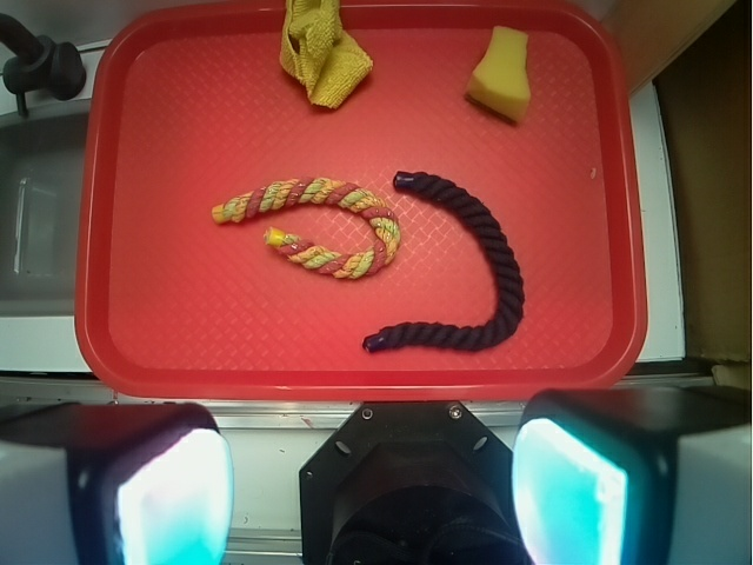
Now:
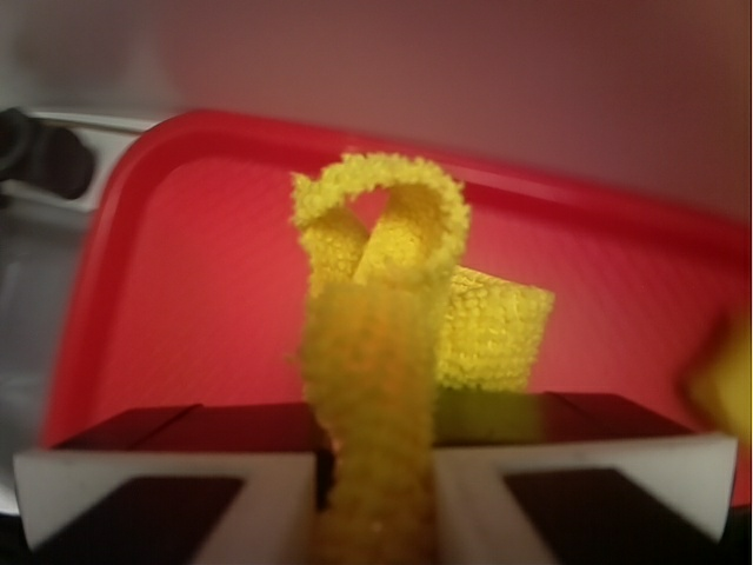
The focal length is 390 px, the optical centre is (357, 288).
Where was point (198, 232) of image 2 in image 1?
[162, 83]
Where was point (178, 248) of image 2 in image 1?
[152, 96]
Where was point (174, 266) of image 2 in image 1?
[152, 107]
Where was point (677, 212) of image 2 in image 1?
out of view
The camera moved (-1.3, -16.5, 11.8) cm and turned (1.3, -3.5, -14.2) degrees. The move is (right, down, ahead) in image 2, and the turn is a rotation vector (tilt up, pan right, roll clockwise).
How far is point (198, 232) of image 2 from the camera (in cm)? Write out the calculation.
Same point in image 1: (162, 83)
Lens distortion: too large to triangulate
Estimated depth ≈ 20.2 cm
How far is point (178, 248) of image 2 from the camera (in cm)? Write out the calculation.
Same point in image 1: (152, 96)
Lens distortion: too large to triangulate
Estimated depth ≈ 20.3 cm
